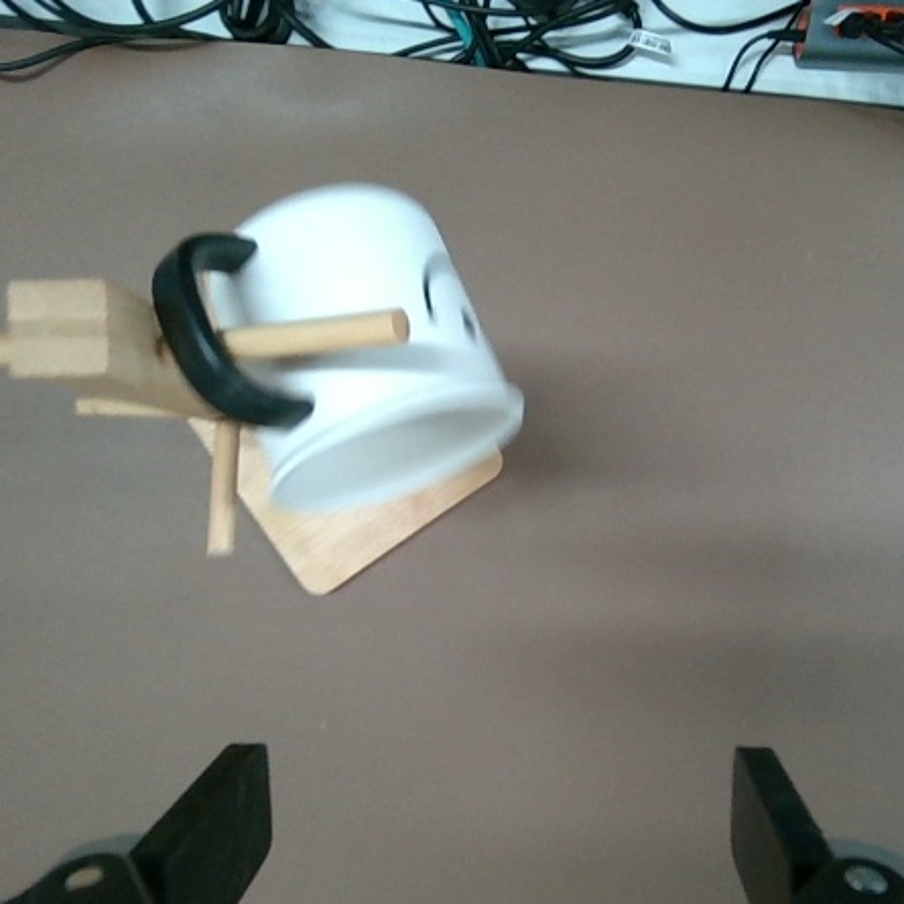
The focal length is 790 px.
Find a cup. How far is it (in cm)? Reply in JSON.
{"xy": [407, 413], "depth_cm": 24.1}
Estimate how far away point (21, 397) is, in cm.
53.4
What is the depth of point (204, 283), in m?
0.24
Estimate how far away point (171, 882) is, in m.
0.12
